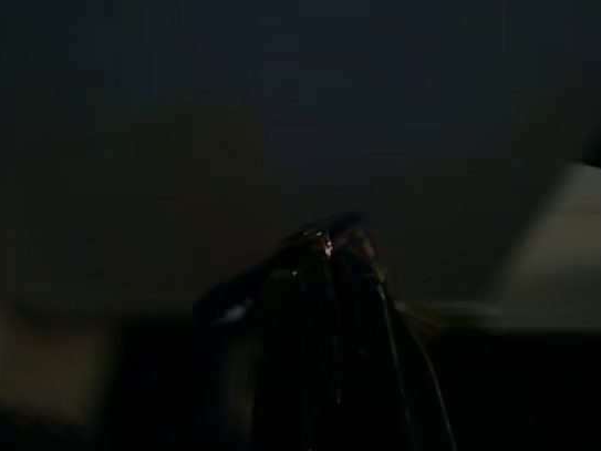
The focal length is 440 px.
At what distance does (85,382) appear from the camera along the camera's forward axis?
0.878 metres

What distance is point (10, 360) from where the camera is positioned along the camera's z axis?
0.855 metres

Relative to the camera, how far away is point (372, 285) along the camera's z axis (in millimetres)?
86

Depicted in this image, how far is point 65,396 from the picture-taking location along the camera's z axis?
2.815 feet

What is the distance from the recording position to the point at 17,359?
34.02 inches

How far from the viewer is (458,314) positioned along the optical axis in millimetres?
814

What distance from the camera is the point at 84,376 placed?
885mm
